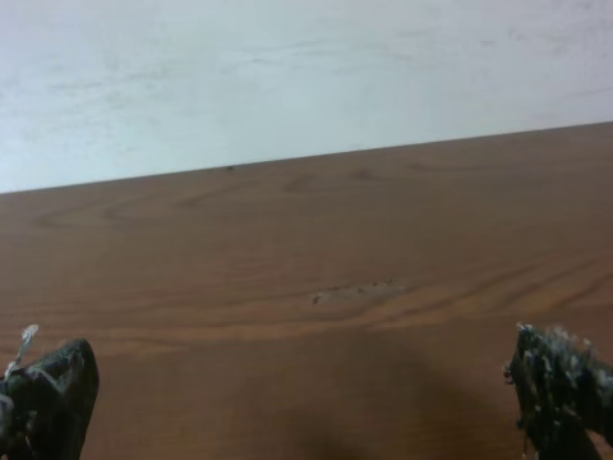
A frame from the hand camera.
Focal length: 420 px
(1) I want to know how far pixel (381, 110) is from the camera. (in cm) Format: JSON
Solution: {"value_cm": 57.1}
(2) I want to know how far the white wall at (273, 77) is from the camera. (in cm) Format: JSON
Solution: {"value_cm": 54.0}
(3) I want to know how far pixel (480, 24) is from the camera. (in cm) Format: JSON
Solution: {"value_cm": 52.4}
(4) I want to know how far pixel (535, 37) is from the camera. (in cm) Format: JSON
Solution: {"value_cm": 53.9}
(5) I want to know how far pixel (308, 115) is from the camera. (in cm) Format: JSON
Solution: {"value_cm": 56.9}
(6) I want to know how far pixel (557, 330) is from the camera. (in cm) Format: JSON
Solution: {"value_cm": 30.2}
